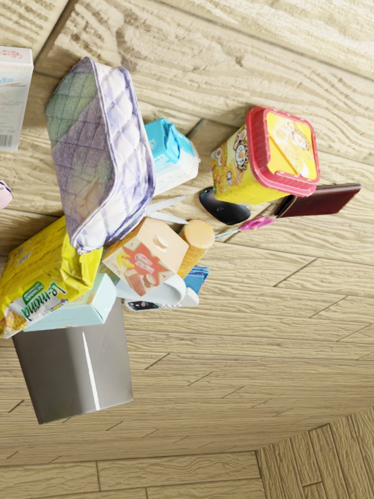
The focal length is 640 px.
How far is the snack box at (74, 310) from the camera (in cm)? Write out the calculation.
Edge pixels: (26, 332), (105, 272)
Real span across the view ≈ 16.8 cm
Span in the image = √((105 - 26)² + (332 - 272)²) = 99 px
Distance from the camera = focal length · real span / span in the image = 640 · 16.8 / 99 = 108.6 cm
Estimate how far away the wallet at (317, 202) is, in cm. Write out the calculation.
Edge pixels: (274, 214), (361, 186)
Real span across the view ≈ 15.5 cm
Span in the image = √((361 - 274)² + (214 - 186)²) = 91 px
Distance from the camera = focal length · real span / span in the image = 640 · 15.5 / 91 = 109.0 cm
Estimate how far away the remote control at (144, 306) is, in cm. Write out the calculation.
Edge pixels: (124, 303), (198, 296)
Real span across the view ≈ 15.2 cm
Span in the image = √((198 - 124)² + (303 - 296)²) = 74 px
Distance from the camera = focal length · real span / span in the image = 640 · 15.2 / 74 = 131.5 cm
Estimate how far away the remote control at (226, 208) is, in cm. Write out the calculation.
Edge pixels: (199, 193), (246, 220)
Real span across the view ≈ 9.0 cm
Span in the image = √((246 - 199)² + (220 - 193)²) = 54 px
Distance from the camera = focal length · real span / span in the image = 640 · 9.0 / 54 = 106.7 cm
